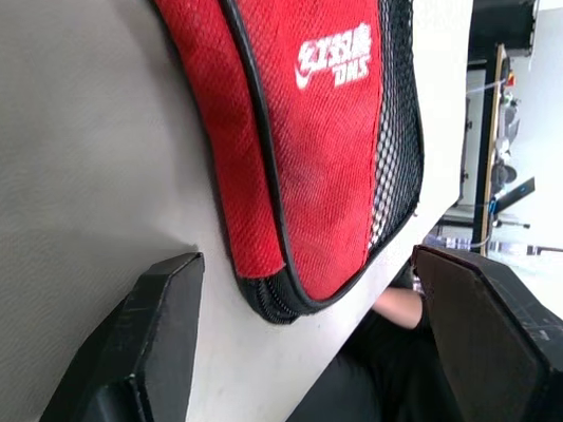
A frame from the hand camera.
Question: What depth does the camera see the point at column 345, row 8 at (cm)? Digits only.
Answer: 12.6

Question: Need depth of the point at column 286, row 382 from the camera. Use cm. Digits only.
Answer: 17.4

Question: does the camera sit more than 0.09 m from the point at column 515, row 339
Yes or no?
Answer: no

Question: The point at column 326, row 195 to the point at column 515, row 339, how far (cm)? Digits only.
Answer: 7.8

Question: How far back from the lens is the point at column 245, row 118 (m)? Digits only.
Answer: 0.100

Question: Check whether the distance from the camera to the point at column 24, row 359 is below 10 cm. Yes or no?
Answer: yes

